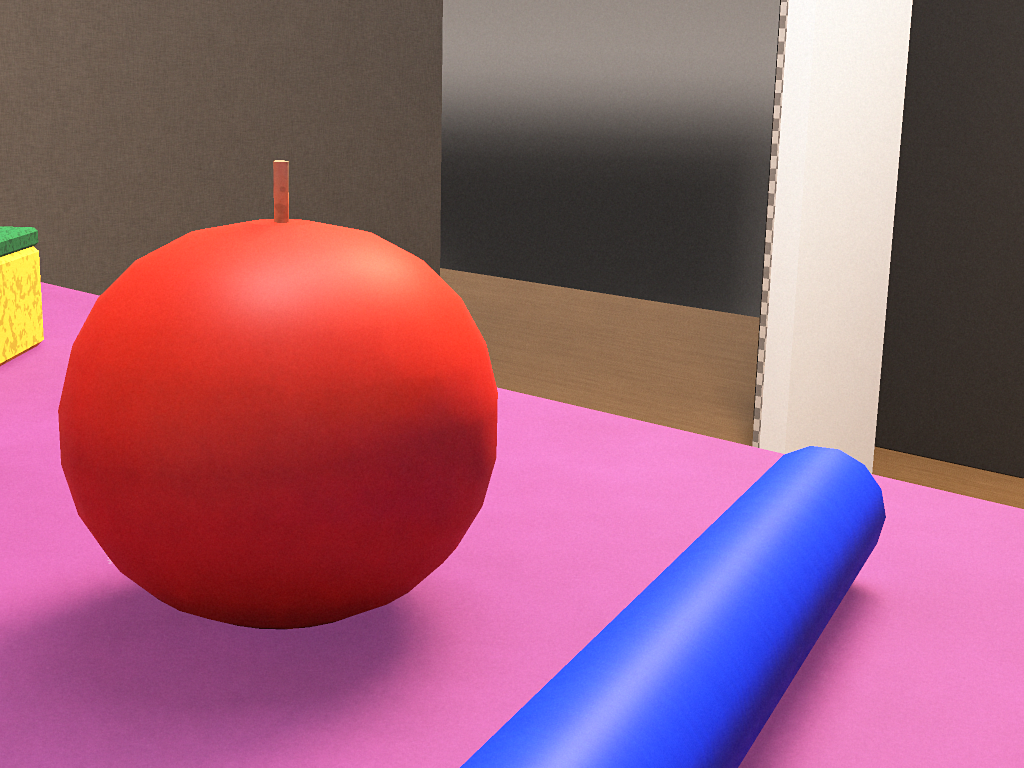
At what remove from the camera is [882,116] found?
1509mm

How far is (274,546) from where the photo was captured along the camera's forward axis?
20.0 cm

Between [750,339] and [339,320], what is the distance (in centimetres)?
478.5

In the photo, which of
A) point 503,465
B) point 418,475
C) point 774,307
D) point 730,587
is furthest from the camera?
point 774,307

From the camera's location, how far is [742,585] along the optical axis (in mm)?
188

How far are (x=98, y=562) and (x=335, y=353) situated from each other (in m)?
0.090

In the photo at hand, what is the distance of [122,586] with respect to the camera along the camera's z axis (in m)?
0.247

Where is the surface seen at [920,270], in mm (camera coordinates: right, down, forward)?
(1014, -282, 3303)

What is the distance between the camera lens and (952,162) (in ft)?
10.519

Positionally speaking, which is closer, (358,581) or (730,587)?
(730,587)

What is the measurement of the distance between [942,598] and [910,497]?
0.064 m

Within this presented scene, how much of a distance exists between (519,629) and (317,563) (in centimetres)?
4.5

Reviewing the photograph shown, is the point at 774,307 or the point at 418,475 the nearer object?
the point at 418,475

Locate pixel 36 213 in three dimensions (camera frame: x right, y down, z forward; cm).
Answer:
(-134.1, -48.1, 375.3)

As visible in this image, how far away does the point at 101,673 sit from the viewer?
21.1cm

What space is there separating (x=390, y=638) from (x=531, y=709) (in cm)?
8.0

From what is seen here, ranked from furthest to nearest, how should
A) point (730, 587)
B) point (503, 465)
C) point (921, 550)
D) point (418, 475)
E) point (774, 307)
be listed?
point (774, 307) > point (503, 465) > point (921, 550) > point (418, 475) > point (730, 587)

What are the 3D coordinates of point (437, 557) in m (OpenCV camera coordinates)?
(-0.012, 0.029, 0.221)

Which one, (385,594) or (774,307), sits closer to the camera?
(385,594)

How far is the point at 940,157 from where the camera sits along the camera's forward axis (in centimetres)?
322.5

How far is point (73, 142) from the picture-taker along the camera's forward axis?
12.573 ft

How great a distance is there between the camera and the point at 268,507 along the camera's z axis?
197mm

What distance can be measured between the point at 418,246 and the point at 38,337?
4.990m
